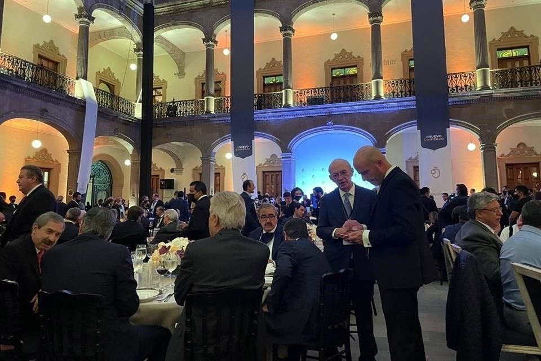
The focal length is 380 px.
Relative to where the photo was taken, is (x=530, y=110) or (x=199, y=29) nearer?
(x=530, y=110)

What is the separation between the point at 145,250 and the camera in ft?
11.3

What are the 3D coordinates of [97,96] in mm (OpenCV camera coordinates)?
(-6450, -3115, 14258)

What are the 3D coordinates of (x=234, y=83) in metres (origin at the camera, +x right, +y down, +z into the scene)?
(-1.12, -3.04, 12.04)

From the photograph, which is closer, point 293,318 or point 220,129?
point 293,318

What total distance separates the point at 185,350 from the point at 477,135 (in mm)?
12415

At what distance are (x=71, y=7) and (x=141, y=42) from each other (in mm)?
2715

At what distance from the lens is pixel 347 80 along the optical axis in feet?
49.8

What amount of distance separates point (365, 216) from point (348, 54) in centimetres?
1336

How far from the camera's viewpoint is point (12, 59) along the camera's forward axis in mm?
11375

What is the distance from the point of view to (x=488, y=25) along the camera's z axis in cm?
1388

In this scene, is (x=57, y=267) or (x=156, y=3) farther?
(x=156, y=3)

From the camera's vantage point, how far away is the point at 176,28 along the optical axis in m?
15.5

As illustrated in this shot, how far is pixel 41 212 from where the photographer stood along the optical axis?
365 cm

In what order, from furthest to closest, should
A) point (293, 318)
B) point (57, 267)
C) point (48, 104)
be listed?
point (48, 104)
point (293, 318)
point (57, 267)

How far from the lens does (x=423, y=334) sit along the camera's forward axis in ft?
13.4

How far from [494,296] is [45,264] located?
303 centimetres

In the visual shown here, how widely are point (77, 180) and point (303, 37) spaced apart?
10.3m

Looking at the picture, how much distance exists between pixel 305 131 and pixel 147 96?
6064 mm

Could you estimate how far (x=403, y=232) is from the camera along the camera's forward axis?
7.73ft

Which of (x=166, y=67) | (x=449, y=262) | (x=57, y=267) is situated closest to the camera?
(x=57, y=267)

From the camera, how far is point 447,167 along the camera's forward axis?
10.6 metres

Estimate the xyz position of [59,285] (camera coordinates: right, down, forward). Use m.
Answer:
(-1.21, 0.60, 2.20)
